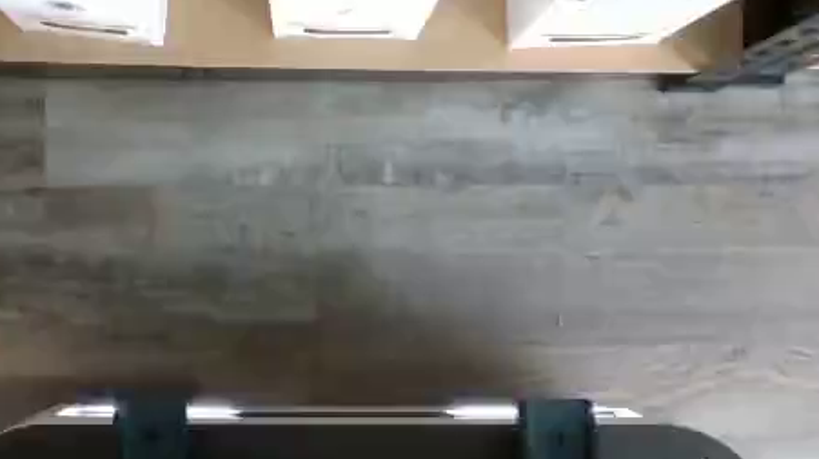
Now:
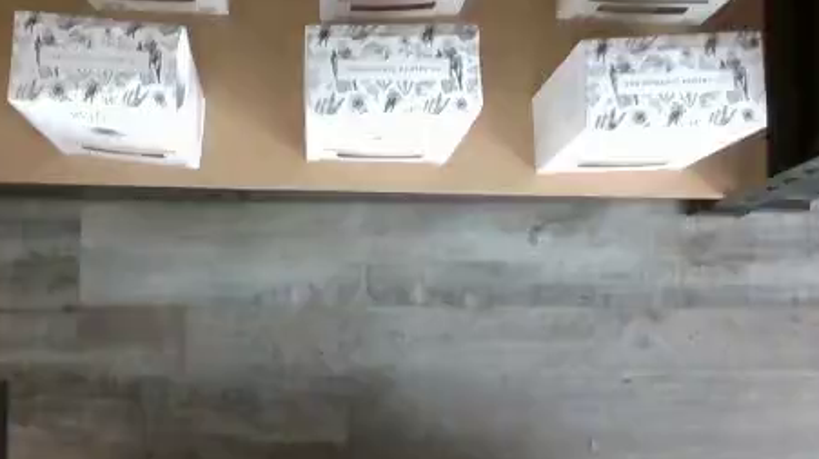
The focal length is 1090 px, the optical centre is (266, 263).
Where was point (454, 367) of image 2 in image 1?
[423, 246]
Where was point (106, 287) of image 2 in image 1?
[72, 169]
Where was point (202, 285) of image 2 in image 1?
[170, 166]
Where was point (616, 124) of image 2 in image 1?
out of view
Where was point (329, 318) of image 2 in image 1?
[298, 199]
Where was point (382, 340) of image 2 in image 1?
[351, 220]
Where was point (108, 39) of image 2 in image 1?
out of view
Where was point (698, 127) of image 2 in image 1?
out of view
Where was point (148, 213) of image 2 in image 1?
[113, 92]
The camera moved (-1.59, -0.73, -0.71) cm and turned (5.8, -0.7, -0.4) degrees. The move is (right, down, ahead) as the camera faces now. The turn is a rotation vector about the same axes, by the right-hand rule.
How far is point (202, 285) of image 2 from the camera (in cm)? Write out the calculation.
In image 1: (170, 166)
Lens distortion: small
Corrected for the turn = (170, 166) rotated by (-5.8, 0.7, 0.4) degrees = (184, 276)
Disparity in x = 184 − 202 = -18 px
Pixels from centre = 184 − 266 = -82 px
Depth = (focal length × move right − pixels from centre × move ahead) / disparity = (1090 × (-1.59) − (-82) × (-0.71)) / (-18) = (-1733.1 − 58.22) / (-18) = -1791.32 / (-18) = 99.5 cm
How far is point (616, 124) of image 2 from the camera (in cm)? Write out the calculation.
In image 1: out of view, so can't triangulate
Depth ≈ 75.0 cm
